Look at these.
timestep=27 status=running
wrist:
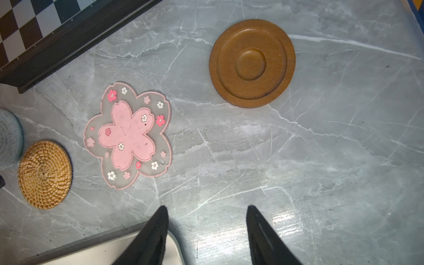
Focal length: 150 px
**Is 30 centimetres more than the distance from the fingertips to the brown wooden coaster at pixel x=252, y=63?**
Yes.

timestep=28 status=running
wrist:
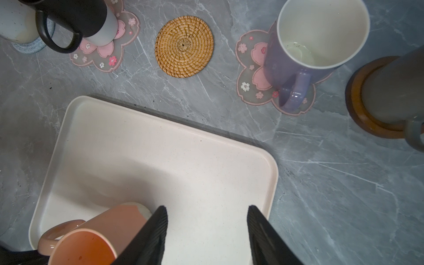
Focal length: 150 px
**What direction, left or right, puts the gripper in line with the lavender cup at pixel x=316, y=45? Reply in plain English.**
Right, I think.

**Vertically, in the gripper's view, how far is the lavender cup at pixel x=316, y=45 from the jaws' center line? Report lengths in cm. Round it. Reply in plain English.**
Looks like 9 centimetres up.

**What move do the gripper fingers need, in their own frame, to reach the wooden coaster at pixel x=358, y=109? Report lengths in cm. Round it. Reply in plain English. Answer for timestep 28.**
22 centimetres right, 1 centimetre up and 13 centimetres forward, relative to the hand.

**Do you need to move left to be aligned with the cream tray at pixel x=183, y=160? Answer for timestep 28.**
Yes.

